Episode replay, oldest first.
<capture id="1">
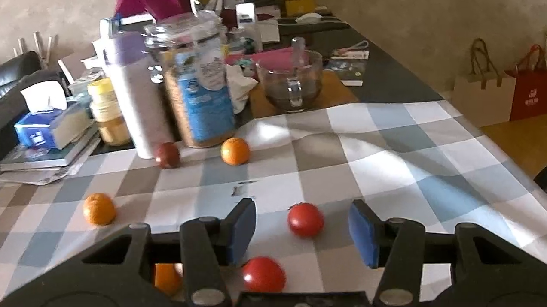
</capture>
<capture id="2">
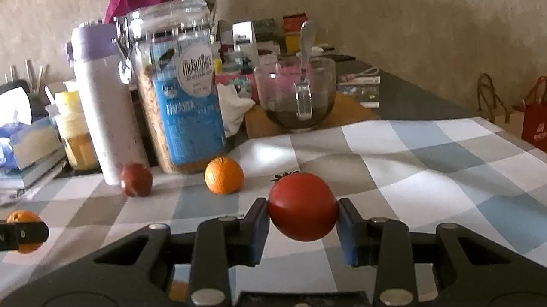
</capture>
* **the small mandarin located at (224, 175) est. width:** 39mm
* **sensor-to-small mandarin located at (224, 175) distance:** 296mm
